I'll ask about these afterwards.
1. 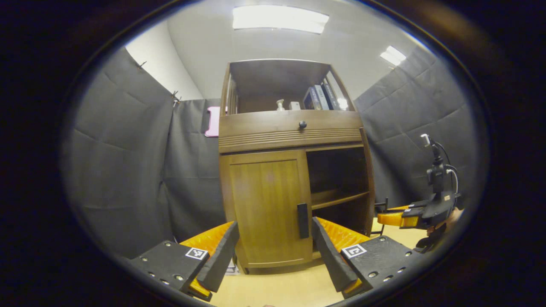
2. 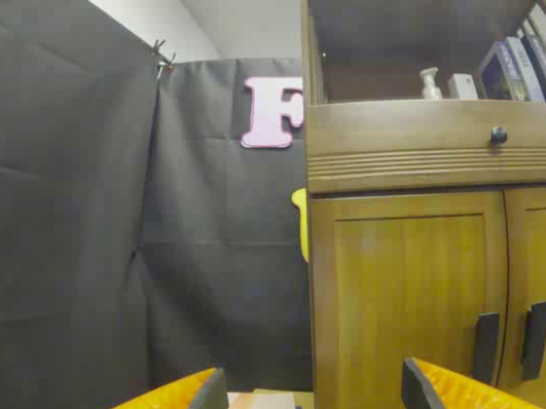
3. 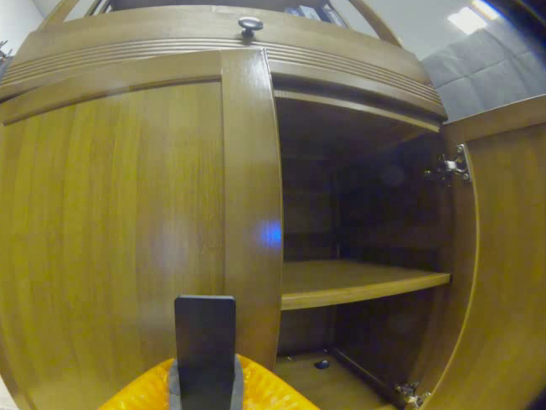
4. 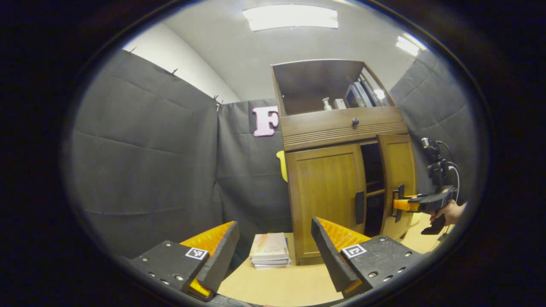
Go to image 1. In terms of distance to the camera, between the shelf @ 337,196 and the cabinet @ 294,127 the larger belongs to the shelf.
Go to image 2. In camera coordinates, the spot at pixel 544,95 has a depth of 559 mm.
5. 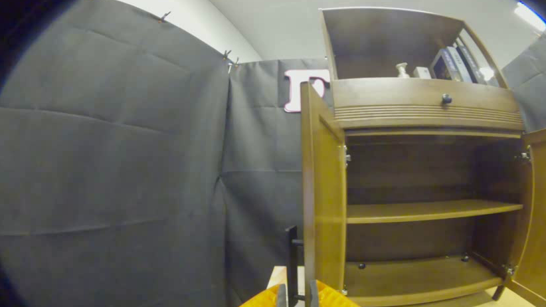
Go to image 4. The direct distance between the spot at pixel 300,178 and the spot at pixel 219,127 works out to 1047 mm.
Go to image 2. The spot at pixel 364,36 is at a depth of 822 mm.
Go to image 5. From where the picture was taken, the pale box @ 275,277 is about 667 mm away.
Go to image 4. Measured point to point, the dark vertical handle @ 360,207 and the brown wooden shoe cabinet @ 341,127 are 359 mm apart.
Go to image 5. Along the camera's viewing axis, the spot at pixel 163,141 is 803 mm out.
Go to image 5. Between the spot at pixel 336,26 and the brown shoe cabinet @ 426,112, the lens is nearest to the brown shoe cabinet @ 426,112.
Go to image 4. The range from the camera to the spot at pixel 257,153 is 1154 mm.
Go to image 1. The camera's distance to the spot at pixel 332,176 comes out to 817 mm.
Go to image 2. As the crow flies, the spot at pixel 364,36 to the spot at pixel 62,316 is 1192 mm.
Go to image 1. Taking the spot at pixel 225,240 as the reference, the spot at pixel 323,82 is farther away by 690 mm.
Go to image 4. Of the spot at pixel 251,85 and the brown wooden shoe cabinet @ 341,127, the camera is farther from the spot at pixel 251,85.
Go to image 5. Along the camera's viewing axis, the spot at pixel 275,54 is 2781 mm out.
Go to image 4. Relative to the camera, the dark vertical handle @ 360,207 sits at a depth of 412 mm.
